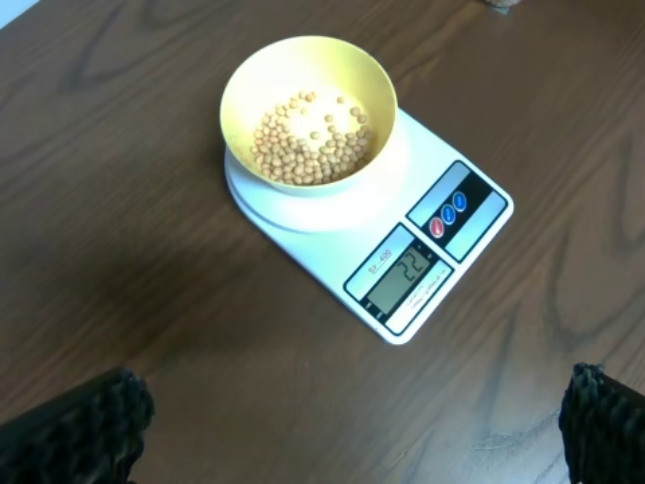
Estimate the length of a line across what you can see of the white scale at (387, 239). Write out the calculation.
Real span ≈ 15.0 cm
Edges: (301, 264), (420, 125)
Apparent span = √((420 − 301)² + (264 − 125)²) = 183 px
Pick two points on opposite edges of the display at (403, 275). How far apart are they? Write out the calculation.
Real span ≈ 5.1 cm
Edges: (377, 305), (421, 255)
Apparent span = √((421 − 377)² + (305 − 255)²) = 67 px
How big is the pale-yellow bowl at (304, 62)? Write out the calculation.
Real span ≈ 11.9 cm
Edges: (221, 116), (395, 116)
Apparent span = 395 − 221 = 174 px
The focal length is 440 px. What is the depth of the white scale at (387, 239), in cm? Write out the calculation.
Depth = focal length × real span ÷ apparent span = 440 × 15.0 ÷ 183 = 36.1 cm
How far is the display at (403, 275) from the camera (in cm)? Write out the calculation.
Depth = focal length × real span ÷ apparent span = 440 × 5.1 ÷ 67 = 33.5 cm
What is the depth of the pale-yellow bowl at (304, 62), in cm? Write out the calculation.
Depth = focal length × real span ÷ apparent span = 440 × 11.9 ÷ 174 = 30.1 cm
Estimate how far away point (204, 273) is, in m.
0.341
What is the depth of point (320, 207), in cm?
31.0
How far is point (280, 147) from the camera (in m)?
0.320
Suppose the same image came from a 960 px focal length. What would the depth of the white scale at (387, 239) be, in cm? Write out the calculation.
Depth = focal length × real span ÷ apparent span = 960 × 15.0 ÷ 183 = 78.7 cm
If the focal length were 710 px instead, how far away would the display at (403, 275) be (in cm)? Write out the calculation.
Depth = focal length × real span ÷ apparent span = 710 × 5.1 ÷ 67 = 54.0 cm
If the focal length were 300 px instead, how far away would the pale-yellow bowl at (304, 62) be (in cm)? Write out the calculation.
Depth = focal length × real span ÷ apparent span = 300 × 11.9 ÷ 174 = 20.5 cm
